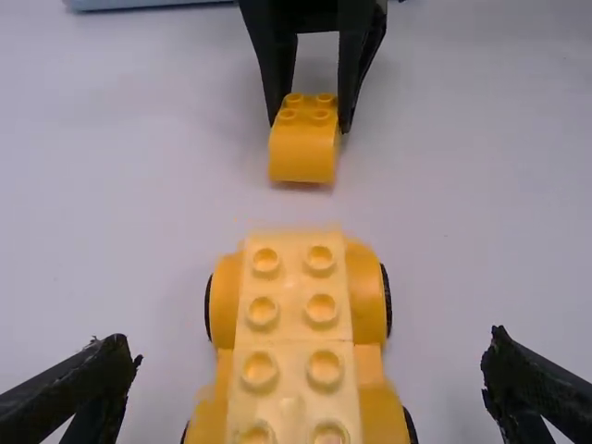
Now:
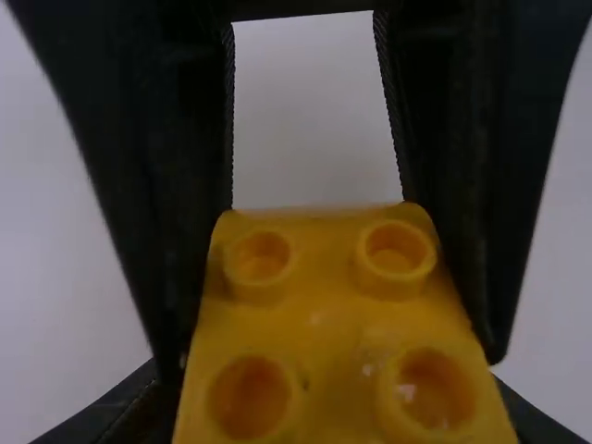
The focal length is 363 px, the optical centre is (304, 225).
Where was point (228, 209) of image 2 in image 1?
moved
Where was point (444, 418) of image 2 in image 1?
on the gripper
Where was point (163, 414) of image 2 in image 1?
on the gripper
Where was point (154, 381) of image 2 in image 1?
on the gripper
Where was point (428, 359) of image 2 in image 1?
on the gripper
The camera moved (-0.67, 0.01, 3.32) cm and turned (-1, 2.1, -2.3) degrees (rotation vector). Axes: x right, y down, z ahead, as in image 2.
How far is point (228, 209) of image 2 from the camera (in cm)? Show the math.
Same point in image 1: it moved, so can't triangulate
Estimated depth ≈ 6.9 cm
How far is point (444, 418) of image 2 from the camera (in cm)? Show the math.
Same point in image 1: it moves with the camera, so can't triangulate
Estimated depth ≈ 4.2 cm
